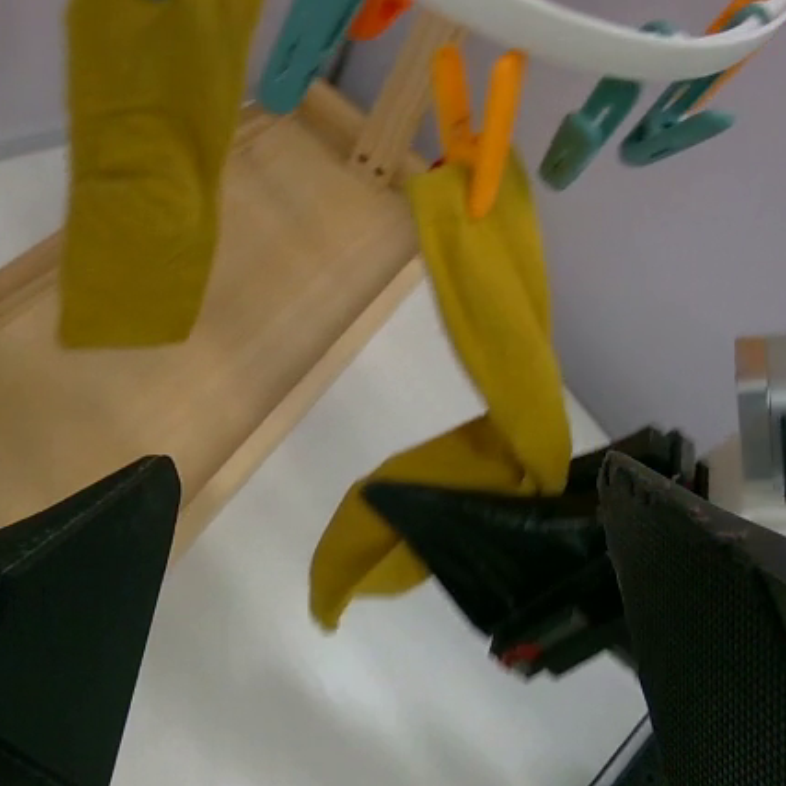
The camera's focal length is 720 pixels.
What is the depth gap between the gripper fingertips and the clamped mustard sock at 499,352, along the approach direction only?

0.096 m

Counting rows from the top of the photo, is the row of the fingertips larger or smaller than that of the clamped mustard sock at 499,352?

larger

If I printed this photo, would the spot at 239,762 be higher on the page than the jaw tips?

no

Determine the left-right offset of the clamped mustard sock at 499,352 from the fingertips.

right 0.043 m

